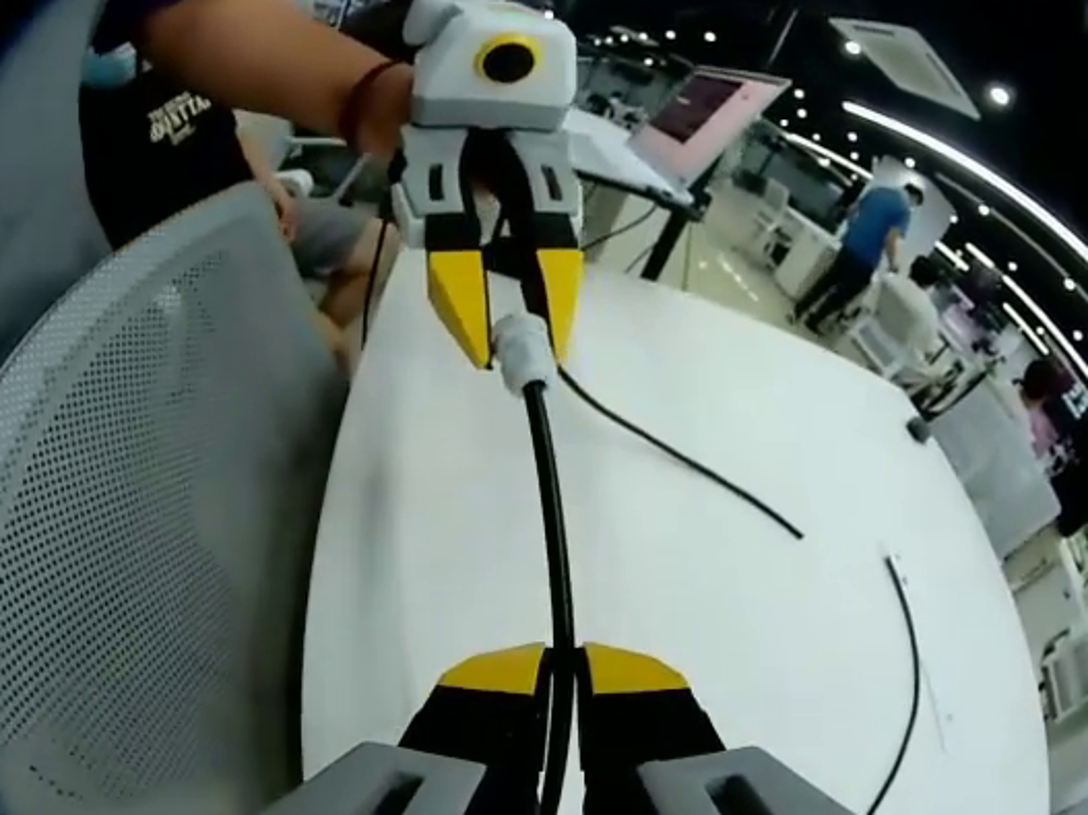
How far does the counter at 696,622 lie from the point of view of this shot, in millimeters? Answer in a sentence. From the viewpoint of this photo, the counter at 696,622 is 277 mm away.
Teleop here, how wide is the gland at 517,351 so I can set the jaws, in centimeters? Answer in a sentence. A grasp on the gland at 517,351 requires a jaw opening of about 1.9 cm.
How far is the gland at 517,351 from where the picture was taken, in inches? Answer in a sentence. From where the picture was taken, the gland at 517,351 is about 5.9 in away.
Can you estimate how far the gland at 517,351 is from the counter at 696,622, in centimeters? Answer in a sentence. From the counter at 696,622 to the gland at 517,351 it is 23.6 cm.
